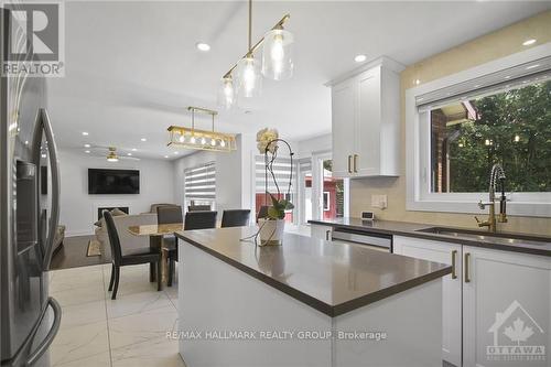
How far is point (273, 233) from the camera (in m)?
1.388
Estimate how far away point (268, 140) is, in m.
1.492
